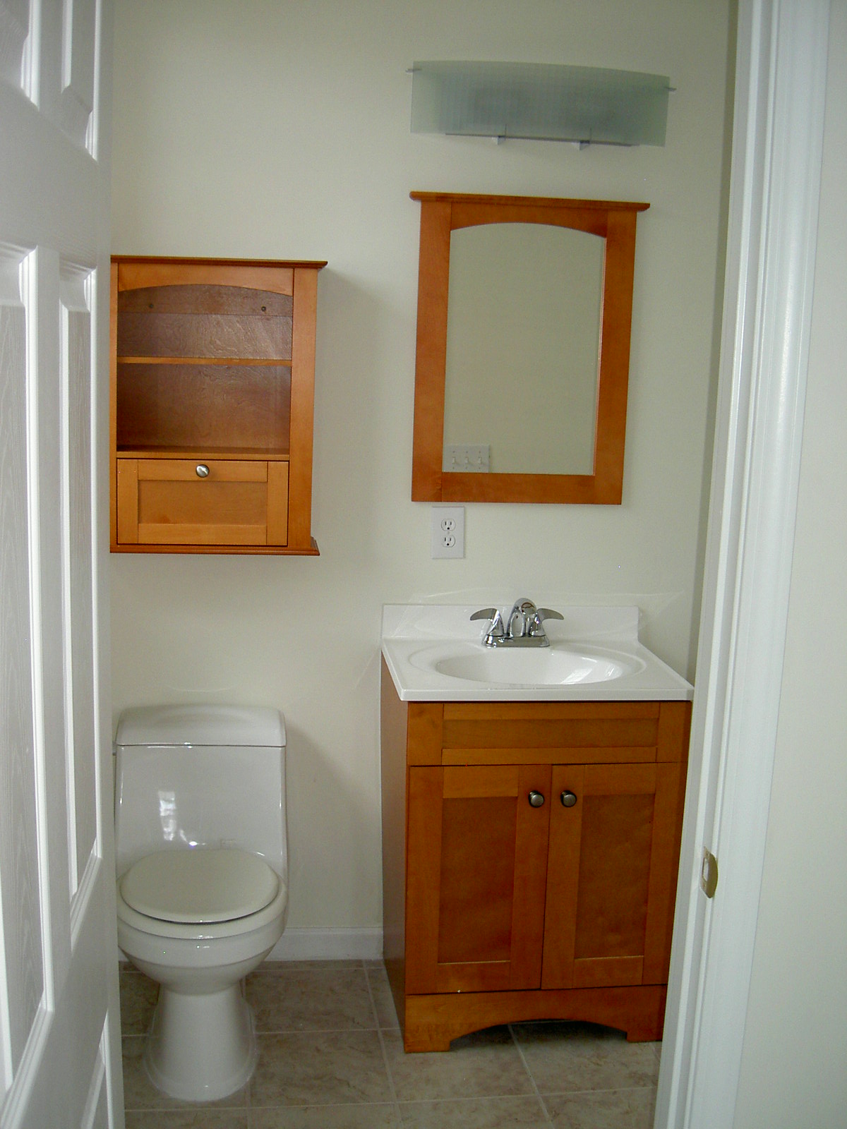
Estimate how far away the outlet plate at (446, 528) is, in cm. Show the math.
Opposite edges: (448, 504), (448, 558)
True size ~ 12.9 cm
Size in pixels = 558 - 504 = 54 px
Focal length ~ 1270 px
Depth = focal length * true size / size in pixels = 1270 * 12.9 / 54 = 303.4 cm
